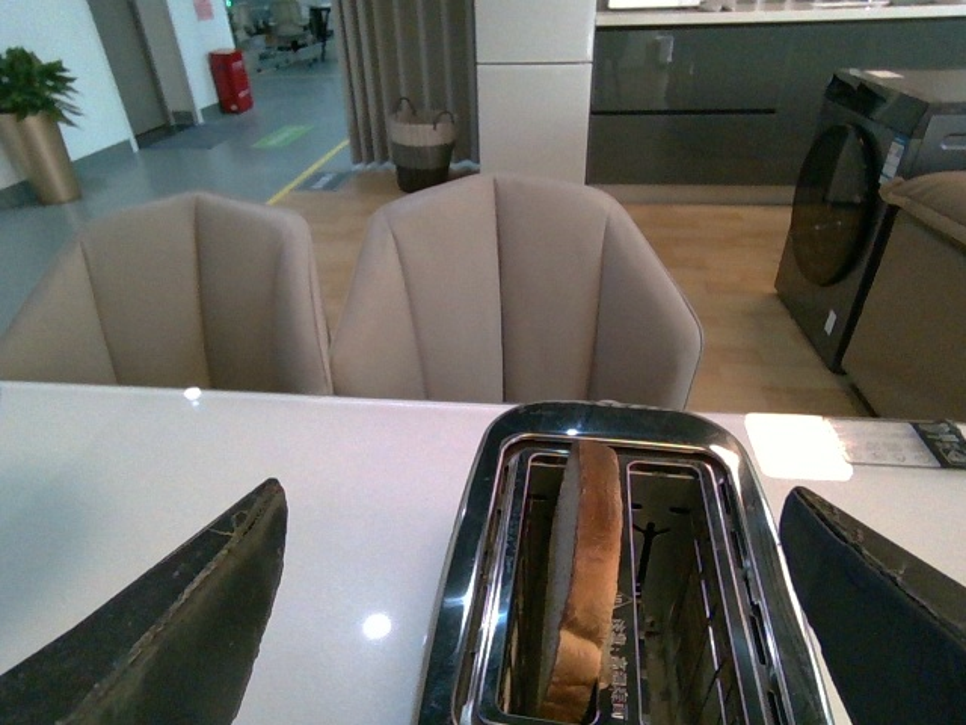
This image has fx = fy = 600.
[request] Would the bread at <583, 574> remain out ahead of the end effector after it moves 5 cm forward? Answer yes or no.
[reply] yes
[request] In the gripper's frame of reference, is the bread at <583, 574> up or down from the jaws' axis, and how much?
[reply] For the arm to point straight at the bread at <583, 574>, its up/down shift in the gripper's own frame is 10.9 cm down.
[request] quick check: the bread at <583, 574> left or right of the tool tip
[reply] That's right.
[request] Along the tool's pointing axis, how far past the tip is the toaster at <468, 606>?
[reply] Approx. 9.4 cm.
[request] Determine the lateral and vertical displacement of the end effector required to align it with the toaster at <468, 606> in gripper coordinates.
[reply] It's 1.4 cm to the left and 14.5 cm down in the gripper's frame.
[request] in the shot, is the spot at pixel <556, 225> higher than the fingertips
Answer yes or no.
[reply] Yes.
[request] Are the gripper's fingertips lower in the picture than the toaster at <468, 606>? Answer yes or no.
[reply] No.
